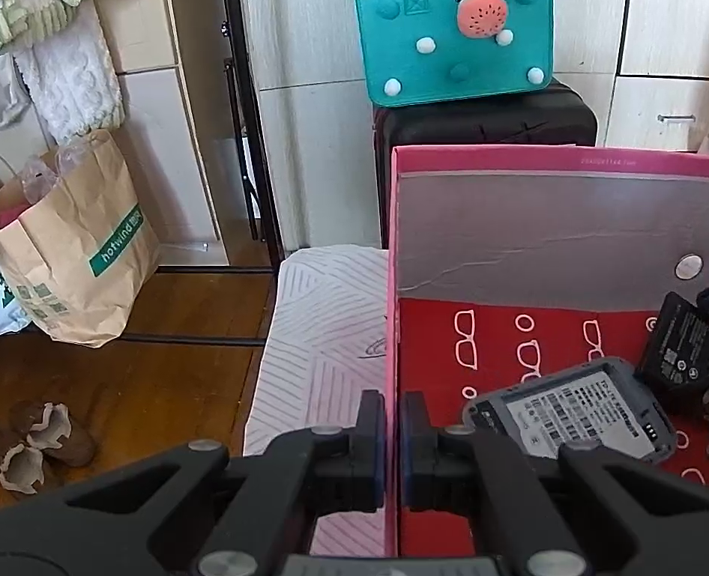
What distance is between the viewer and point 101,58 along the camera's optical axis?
3.118 feet

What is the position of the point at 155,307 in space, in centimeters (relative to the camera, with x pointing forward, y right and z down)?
(126.7, -46.9, 4.6)

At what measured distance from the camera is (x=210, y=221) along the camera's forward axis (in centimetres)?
127.4

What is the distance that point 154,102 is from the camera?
1.078m

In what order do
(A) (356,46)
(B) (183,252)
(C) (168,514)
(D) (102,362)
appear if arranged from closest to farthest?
(C) (168,514) < (A) (356,46) < (D) (102,362) < (B) (183,252)

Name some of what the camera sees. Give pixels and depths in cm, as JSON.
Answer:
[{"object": "red liner", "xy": [531, 336], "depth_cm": 26.4}]

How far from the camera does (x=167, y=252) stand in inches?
52.55

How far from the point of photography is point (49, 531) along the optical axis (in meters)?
0.063

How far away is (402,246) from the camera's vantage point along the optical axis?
26.5 cm

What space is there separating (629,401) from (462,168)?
0.130 m

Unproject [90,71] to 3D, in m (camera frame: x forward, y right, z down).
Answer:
(0.938, -0.514, -0.412)

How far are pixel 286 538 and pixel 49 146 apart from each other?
4.004ft

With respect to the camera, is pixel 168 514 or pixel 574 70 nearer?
pixel 168 514

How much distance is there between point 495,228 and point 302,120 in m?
0.831

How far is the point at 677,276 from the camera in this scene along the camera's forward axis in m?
0.277

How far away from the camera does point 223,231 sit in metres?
1.309

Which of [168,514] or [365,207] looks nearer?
[168,514]

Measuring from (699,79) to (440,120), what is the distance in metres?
0.667
